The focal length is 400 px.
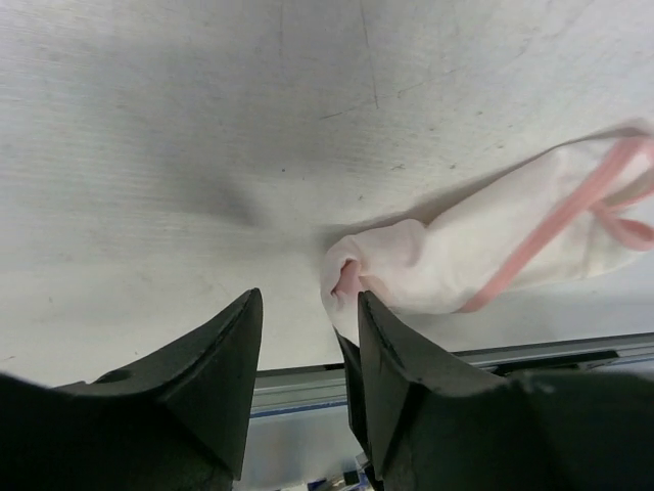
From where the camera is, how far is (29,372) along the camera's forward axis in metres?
0.218

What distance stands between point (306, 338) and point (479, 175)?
0.489 feet

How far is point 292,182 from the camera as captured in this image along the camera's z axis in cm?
15.2

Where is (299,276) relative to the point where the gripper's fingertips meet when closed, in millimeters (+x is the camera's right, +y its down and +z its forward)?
(-8, -4, 54)

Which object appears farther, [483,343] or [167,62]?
[483,343]

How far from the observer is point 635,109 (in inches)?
6.38

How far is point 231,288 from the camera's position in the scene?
19.8 cm

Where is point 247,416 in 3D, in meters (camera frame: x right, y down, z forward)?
(-0.023, 0.051, 0.121)

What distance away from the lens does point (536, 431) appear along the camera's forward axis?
3.2 centimetres

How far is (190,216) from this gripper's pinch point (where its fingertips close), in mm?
55

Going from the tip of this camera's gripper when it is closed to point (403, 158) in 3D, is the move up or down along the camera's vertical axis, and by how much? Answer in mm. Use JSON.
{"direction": "up", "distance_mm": 52}

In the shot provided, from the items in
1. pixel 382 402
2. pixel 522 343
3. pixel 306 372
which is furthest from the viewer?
pixel 522 343

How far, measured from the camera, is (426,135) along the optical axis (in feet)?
0.486

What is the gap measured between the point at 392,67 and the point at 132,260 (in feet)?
0.409

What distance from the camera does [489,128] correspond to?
0.152 meters

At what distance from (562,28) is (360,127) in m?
0.070

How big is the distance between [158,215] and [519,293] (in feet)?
0.803

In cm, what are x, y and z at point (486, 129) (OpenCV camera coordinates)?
(6.2, -4.6, 15.2)

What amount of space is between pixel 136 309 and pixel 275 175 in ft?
0.340

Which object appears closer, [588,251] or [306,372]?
[588,251]

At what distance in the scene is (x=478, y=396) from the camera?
4.1cm

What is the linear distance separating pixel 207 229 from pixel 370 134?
7.3 centimetres

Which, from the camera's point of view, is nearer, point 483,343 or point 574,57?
point 574,57

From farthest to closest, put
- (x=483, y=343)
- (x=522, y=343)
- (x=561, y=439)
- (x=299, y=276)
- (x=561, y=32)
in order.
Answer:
(x=522, y=343)
(x=483, y=343)
(x=299, y=276)
(x=561, y=32)
(x=561, y=439)

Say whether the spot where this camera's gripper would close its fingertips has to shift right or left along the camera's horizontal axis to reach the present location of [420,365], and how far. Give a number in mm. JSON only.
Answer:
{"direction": "right", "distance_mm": 24}

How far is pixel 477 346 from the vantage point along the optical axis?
359 millimetres

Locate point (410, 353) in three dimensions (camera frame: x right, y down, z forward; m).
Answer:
(0.018, 0.022, 0.087)
